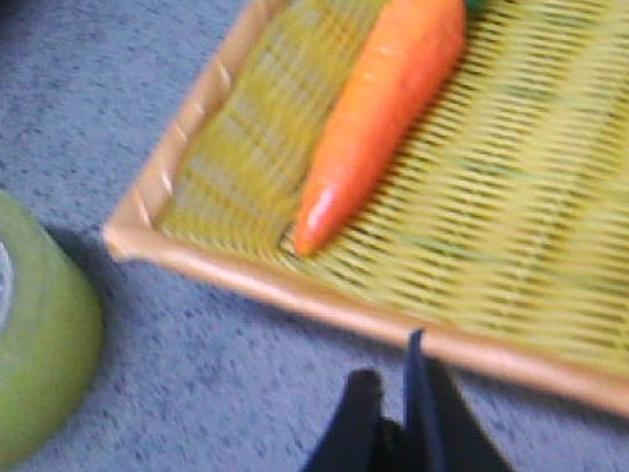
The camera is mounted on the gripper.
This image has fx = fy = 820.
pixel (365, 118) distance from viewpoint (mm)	337
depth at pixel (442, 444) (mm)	90
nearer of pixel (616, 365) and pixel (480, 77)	pixel (616, 365)
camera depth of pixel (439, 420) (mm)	95
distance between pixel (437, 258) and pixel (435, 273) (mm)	7
